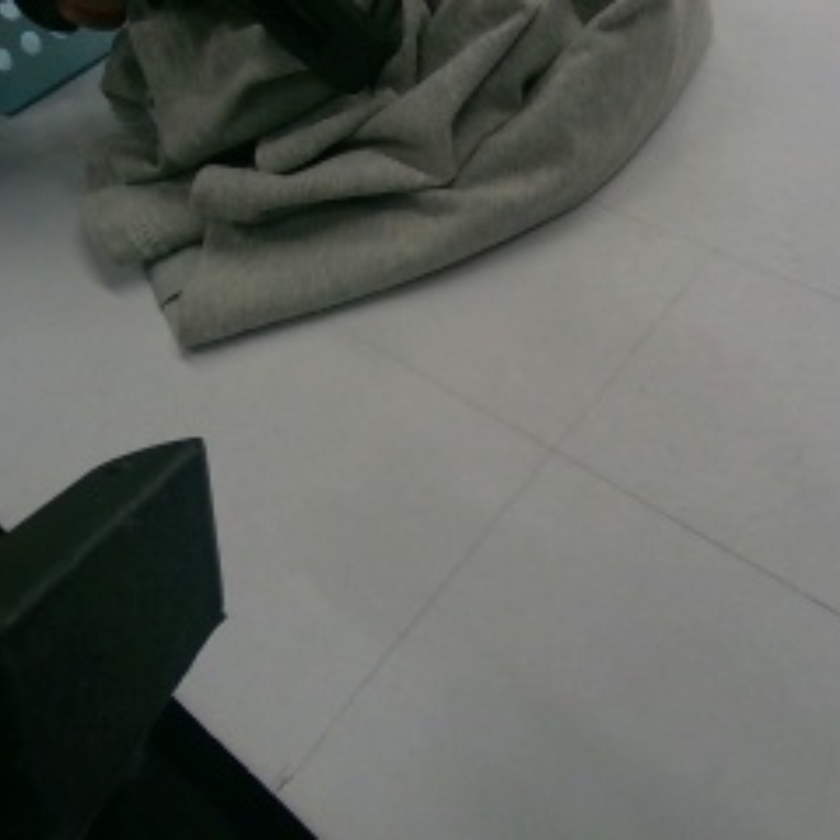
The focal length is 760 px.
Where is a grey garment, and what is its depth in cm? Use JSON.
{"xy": [288, 194], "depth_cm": 24.3}
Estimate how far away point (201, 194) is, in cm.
24.5
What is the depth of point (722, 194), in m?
0.264
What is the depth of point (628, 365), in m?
0.228
